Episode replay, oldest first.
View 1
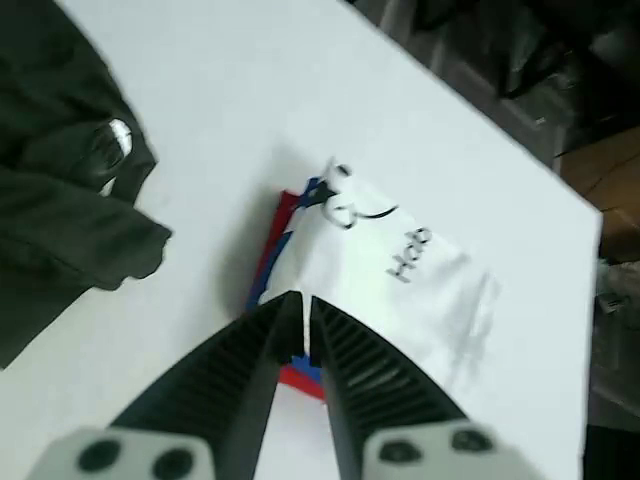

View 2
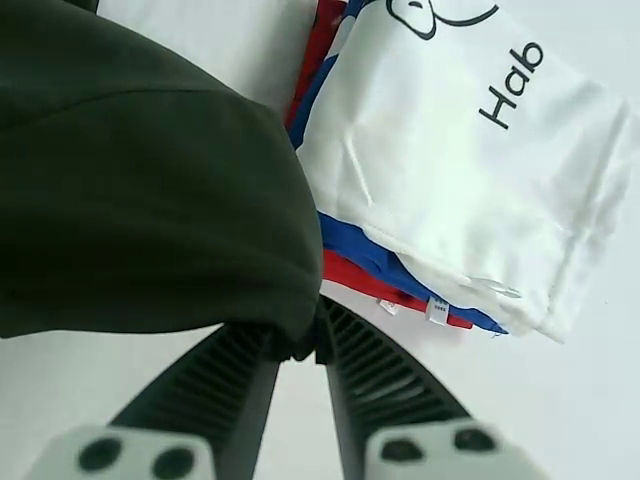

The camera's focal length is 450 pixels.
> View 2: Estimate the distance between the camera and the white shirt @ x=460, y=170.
roughly 20.5 centimeters
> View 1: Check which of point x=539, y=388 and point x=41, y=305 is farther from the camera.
point x=539, y=388
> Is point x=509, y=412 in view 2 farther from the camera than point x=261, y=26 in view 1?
no
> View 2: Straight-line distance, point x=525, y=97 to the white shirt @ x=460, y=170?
roughly 5.9 centimeters
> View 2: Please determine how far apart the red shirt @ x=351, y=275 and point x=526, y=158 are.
roughly 10.4 centimeters
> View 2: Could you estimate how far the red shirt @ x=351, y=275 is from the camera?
roughly 22.7 centimeters
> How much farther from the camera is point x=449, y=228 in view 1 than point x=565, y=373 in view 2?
13.1 centimeters
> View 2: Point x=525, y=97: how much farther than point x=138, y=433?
roughly 15.1 centimeters
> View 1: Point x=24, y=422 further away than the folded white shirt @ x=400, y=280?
no
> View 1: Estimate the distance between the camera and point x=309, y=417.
roughly 33.5 centimeters
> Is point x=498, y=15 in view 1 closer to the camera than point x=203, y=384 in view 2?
no
